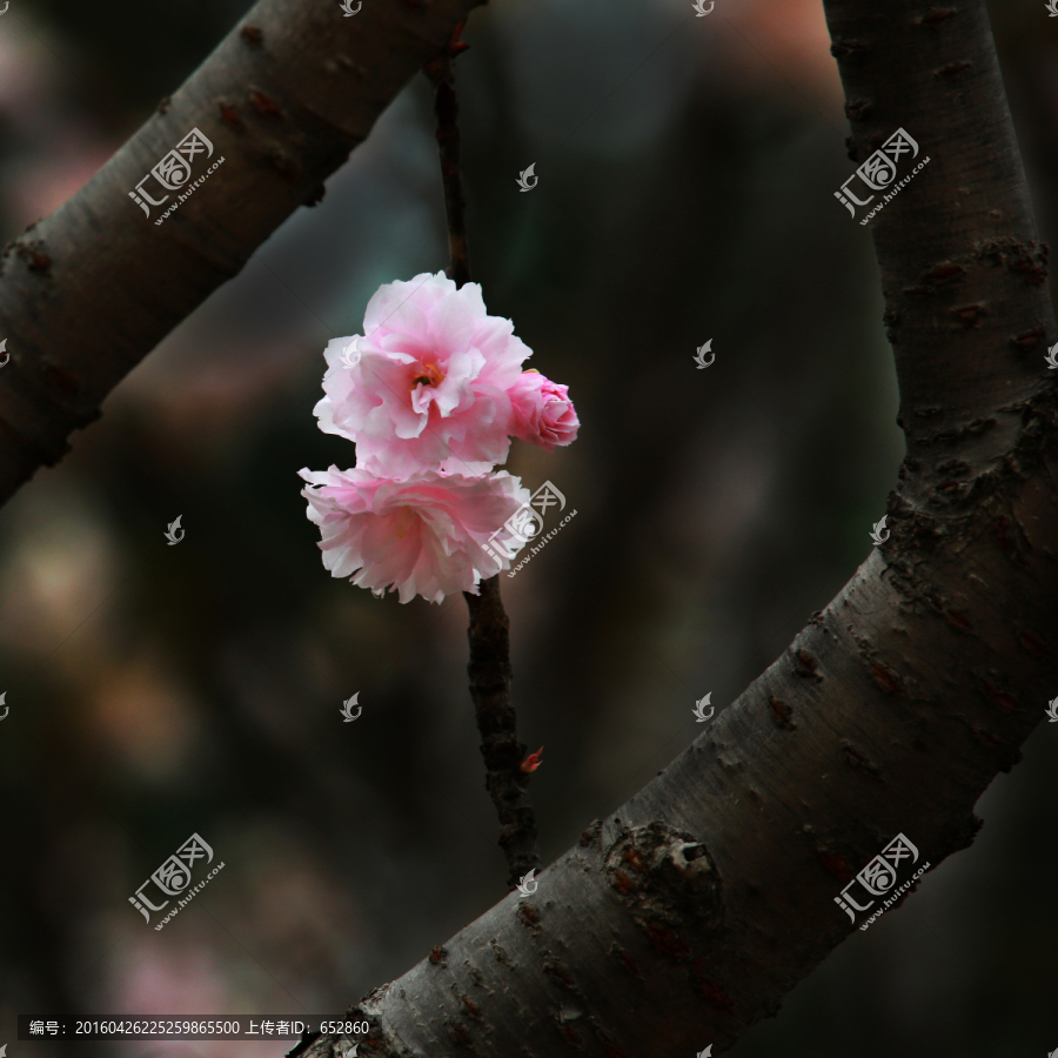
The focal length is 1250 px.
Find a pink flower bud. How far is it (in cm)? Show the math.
Position in the image: (543, 412)
Endpoints: (521, 377), (564, 444)
Size in pixels = sqrt((564 - 521)^2 + (444 - 377)^2) = 80 px
Actual size ≈ 1.6 cm
Distance from the camera = focal length * actual size / size in pixels = 1250 * 1.6 / 80 = 25.0 cm
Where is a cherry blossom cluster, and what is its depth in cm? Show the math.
Position in the image: (427, 440)
Endpoints: (401, 600), (464, 285)
Size in pixels = sqrt((464 - 401)^2 + (600 - 285)^2) = 321 px
Actual size ≈ 6.1 cm
Distance from the camera = focal length * actual size / size in pixels = 1250 * 6.1 / 321 = 23.8 cm
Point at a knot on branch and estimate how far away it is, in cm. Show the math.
Position in the image: (664, 876)
Endpoints: (611, 844), (722, 911)
Size in pixels = sqrt((722 - 611)^2 + (911 - 844)^2) = 130 px
Actual size ≈ 2.1 cm
Distance from the camera = focal length * actual size / size in pixels = 1250 * 2.1 / 130 = 20.2 cm
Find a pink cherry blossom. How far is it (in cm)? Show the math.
Position in the image: (410, 528)
Endpoints: (309, 519), (523, 504)
Size in pixels = sqrt((523 - 309)^2 + (519 - 504)^2) = 215 px
Actual size ≈ 4.2 cm
Distance from the camera = focal length * actual size / size in pixels = 1250 * 4.2 / 215 = 24.4 cm
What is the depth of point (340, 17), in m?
0.164
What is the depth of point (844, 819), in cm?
20.2
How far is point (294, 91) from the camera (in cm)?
16.4
